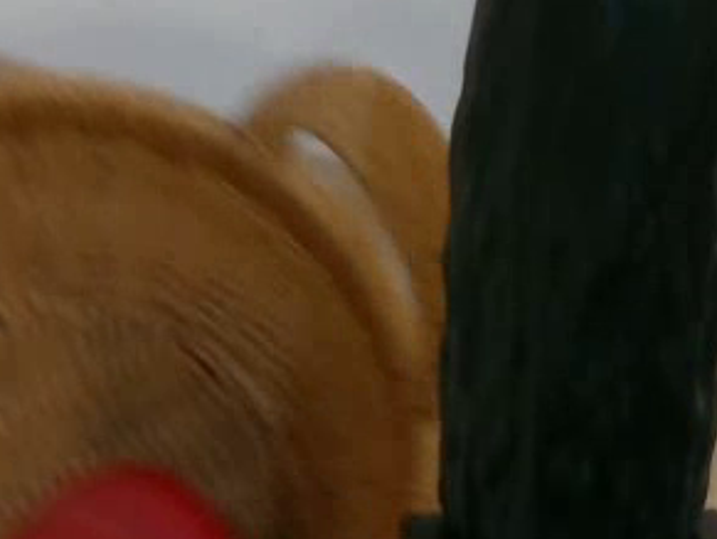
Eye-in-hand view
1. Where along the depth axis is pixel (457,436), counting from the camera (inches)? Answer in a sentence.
That's 6.5 inches.
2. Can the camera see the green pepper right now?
Nope
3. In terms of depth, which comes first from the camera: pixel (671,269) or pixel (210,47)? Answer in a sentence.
Pixel (671,269) is nearer.
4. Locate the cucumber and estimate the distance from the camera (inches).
(590,242), 6.0 inches
